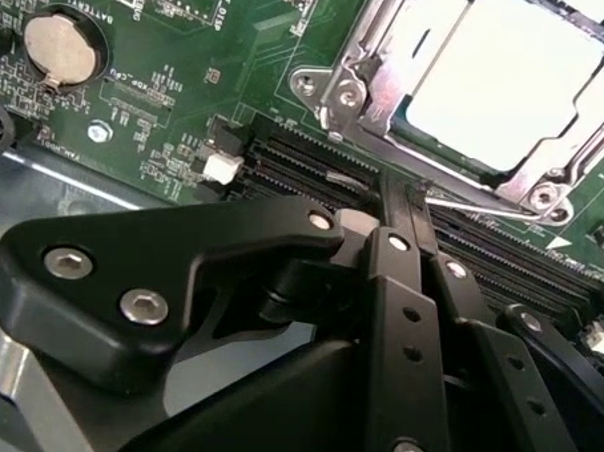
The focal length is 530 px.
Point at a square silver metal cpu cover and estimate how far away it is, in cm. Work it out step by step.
Location: (502, 87)
Opposite edges: (464, 153), (551, 13)
Span in pixels = sqrt((551 - 464)**2 + (153 - 13)**2) = 165 px
Actual span ~ 4.3 cm
Distance = focal length * actual span / span in pixels = 530 * 4.3 / 165 = 13.8 cm
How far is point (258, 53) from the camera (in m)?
0.15
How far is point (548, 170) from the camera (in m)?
0.16
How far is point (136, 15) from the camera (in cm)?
14.7
